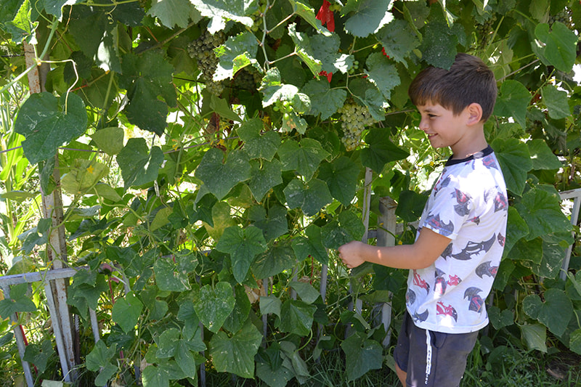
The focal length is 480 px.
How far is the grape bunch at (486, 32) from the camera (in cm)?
164.3
